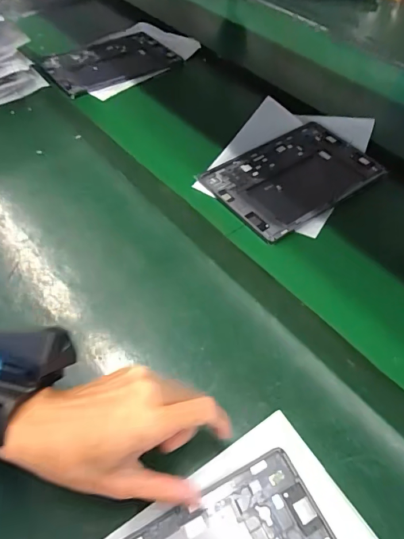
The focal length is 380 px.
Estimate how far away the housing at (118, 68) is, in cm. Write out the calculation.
Edges: (51, 79), (167, 48)
Real span: about 25.0 cm
Span in pixels = sqrt((167 - 51)^2 + (79 - 48)^2) = 120 px
Depth = focal length * real span / span in pixels = 380 * 25.0 / 120 = 79.2 cm
